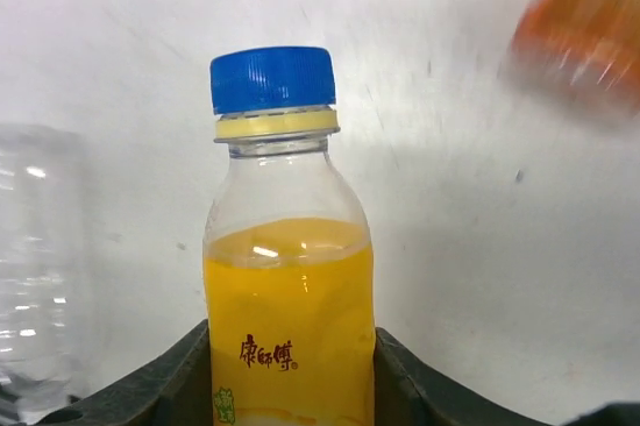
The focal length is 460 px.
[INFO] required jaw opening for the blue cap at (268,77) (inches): 0.5
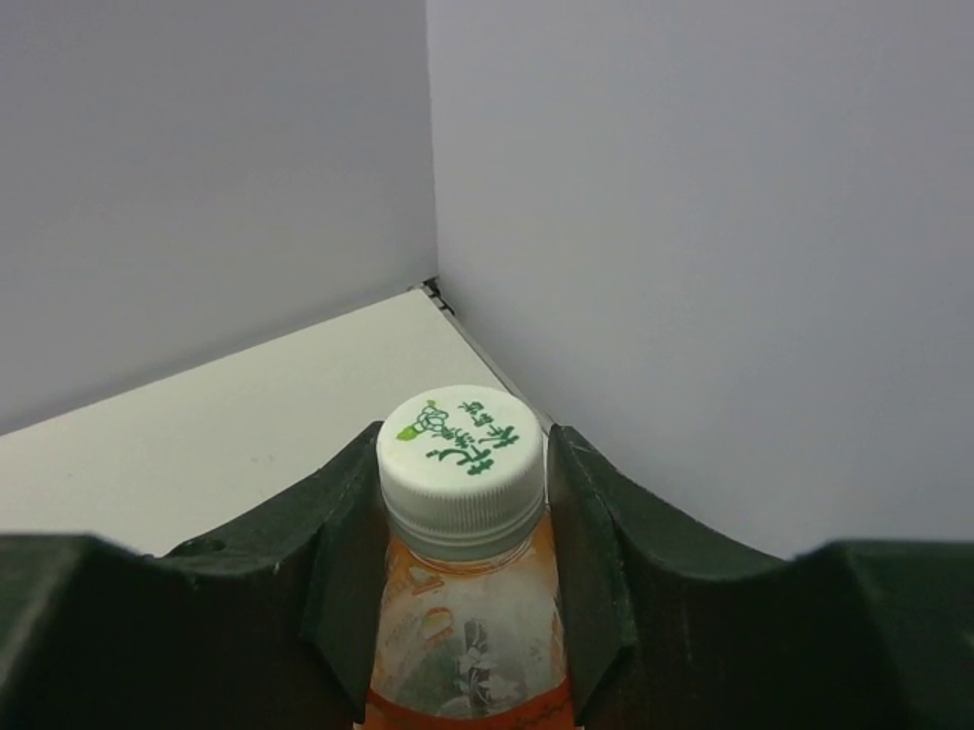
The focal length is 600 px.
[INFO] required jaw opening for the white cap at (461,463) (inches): 1.2
